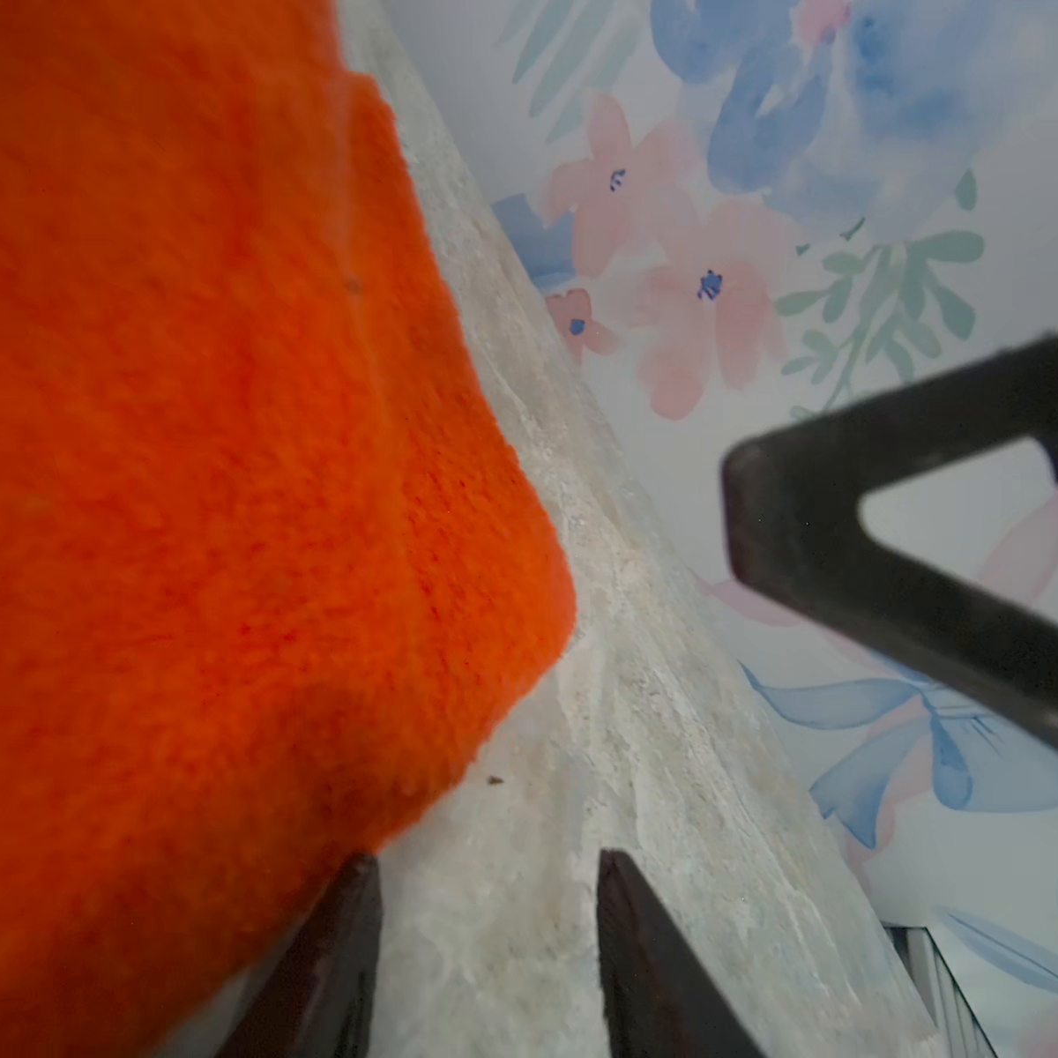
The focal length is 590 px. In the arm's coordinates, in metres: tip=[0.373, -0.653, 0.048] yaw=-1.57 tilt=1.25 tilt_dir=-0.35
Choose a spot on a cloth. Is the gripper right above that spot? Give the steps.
Cloth: at (24, 458)
Where the gripper would land: (393, 891)
Error right in the picture ≈ -0.078 m
Error up in the picture ≈ 0.030 m
Picture right, in the arm's axes = (cos(yaw), sin(yaw)) = (cos(-1.57), sin(-1.57)) = (0.001, -1.000)
Picture up, in the arm's axes = (-sin(yaw), cos(yaw)) = (1.000, 0.001)
Move = error right × picture right + error up × picture up = -0.078 × (0.001, -1.000) + 0.030 × (1.000, 0.001) = (0.030, 0.078) m
New position = tip + move = (0.373, -0.653) + (0.030, 0.078) = (0.403, -0.575) m
Length of the move = √(0.030² + 0.078²) = 0.084 m
Lined up (within 0.02 m)? 0.084 ≥ 0.02, so no
